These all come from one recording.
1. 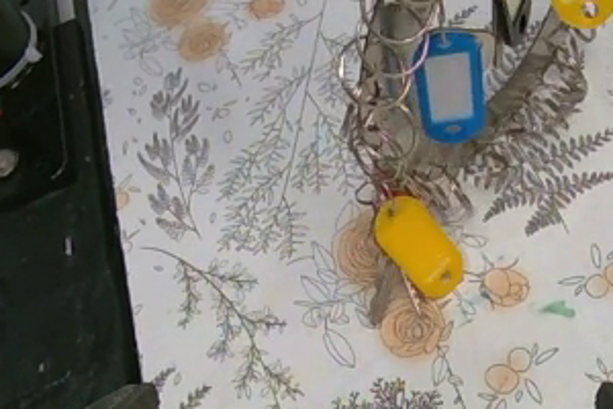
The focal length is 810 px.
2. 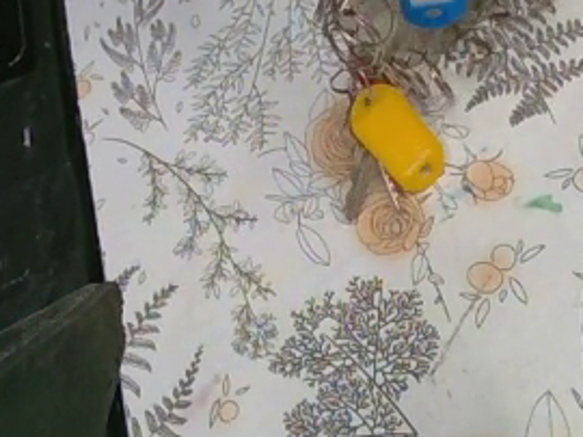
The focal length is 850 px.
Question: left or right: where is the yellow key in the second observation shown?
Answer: Right

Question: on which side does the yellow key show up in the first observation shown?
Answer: Right

